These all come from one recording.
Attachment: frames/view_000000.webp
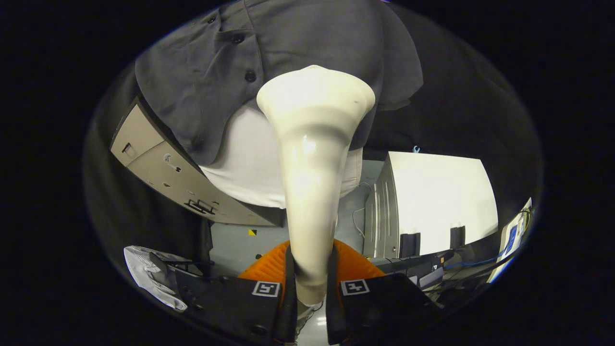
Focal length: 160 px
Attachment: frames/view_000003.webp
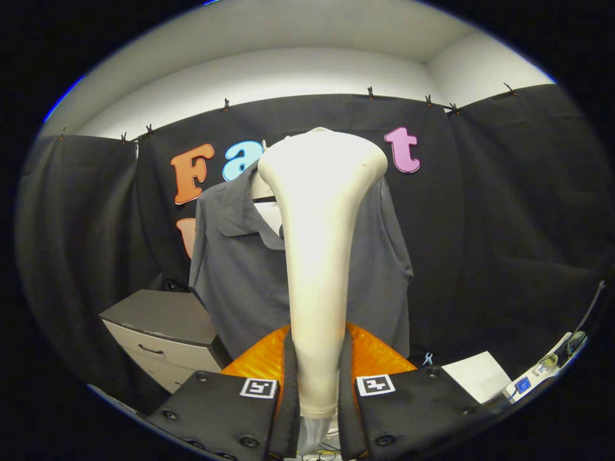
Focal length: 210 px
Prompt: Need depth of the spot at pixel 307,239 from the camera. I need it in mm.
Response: About 106 millimetres.

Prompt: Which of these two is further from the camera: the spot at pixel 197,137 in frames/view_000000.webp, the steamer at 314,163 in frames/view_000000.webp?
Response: The spot at pixel 197,137 in frames/view_000000.webp is farther.

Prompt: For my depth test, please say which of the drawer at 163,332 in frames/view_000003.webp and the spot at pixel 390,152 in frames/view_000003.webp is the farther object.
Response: Probably the spot at pixel 390,152 in frames/view_000003.webp.

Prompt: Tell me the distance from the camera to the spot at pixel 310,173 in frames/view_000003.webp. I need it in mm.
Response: Estimated at 107 millimetres.

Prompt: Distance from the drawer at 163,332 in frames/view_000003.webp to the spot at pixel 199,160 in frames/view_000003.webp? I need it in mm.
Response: About 1019 millimetres apart.

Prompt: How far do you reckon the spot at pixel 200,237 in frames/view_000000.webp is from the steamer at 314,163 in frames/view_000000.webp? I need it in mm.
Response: Around 1431 millimetres, point to point.

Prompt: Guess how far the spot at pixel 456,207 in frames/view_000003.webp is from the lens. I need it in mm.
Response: About 1000 millimetres.

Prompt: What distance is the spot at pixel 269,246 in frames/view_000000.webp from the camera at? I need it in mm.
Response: Roughly 1089 millimetres.

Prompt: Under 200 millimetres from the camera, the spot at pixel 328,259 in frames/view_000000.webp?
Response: yes

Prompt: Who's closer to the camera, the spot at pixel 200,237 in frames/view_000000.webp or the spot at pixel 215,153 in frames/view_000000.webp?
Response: Should be the spot at pixel 215,153 in frames/view_000000.webp.

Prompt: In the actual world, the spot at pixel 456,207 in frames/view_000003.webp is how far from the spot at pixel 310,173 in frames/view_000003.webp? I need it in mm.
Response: I get 1252 millimetres.

